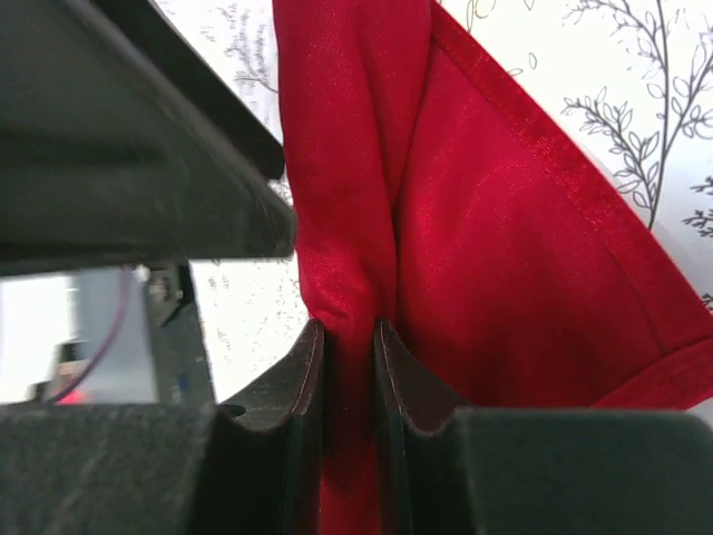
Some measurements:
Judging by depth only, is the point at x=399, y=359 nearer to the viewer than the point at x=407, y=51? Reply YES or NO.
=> YES
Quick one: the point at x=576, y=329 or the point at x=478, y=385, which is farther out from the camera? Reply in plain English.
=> Of the point at x=478, y=385 and the point at x=576, y=329, the one sitting further away is the point at x=478, y=385.
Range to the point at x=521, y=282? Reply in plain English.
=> From the lens, the point at x=521, y=282 is about 11 cm away.
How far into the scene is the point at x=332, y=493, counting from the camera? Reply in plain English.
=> Along the camera's viewing axis, the point at x=332, y=493 is 12 cm out.
